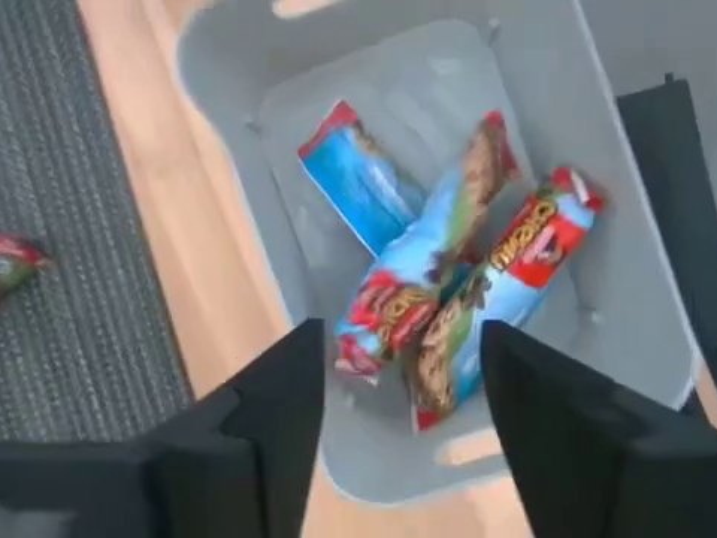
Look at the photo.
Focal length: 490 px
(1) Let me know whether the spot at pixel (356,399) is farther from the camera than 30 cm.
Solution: Nope.
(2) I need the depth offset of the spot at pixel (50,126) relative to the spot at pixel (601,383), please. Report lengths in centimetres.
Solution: 18.2 cm.
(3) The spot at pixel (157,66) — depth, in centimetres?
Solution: 25.3 cm.
